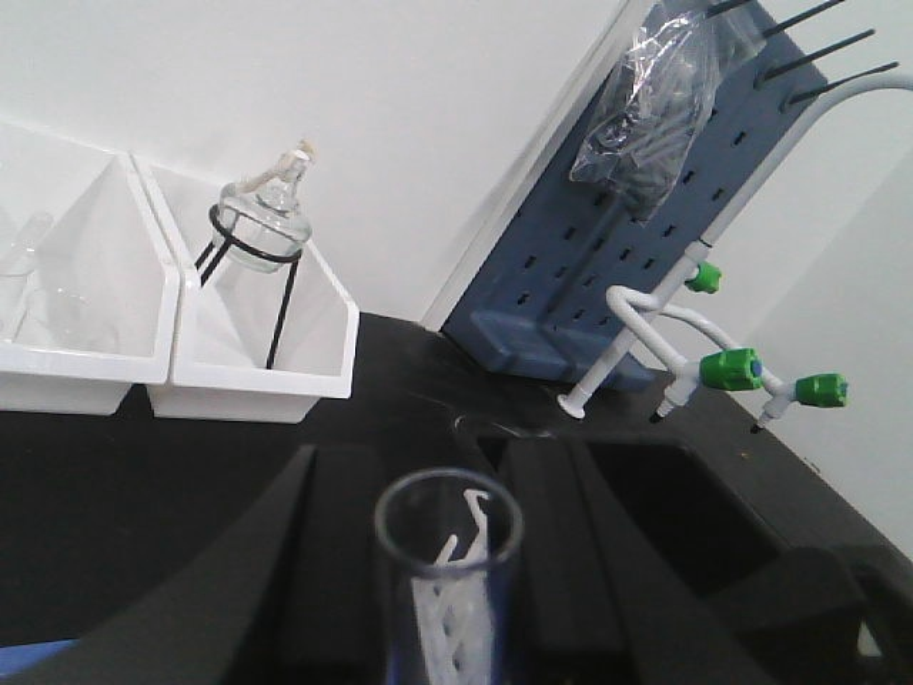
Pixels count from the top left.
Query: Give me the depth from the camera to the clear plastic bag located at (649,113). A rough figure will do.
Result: Looks like 785 millimetres.
